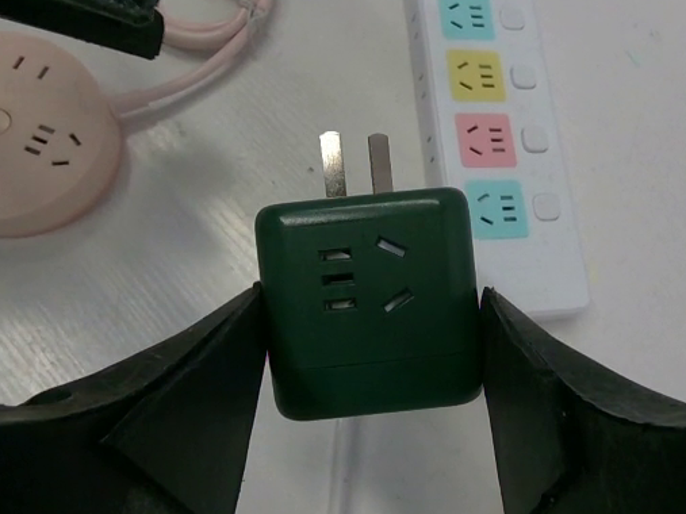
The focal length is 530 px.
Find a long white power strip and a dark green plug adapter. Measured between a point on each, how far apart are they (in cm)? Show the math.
Long white power strip: pixel (482, 89), depth ≈ 31.6 cm
Dark green plug adapter: pixel (371, 290), depth ≈ 13.4 cm
Difference in the image plane ≈ 11.7 cm
Depth difference = 31.6 - 13.4 = 18.2 cm
Total distance = √(difference in the image plane² + depth difference²) = √(11.7² + 18.2²) = 21.6 cm
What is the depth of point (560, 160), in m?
0.314
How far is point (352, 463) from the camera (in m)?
0.274
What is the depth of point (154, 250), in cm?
28.1
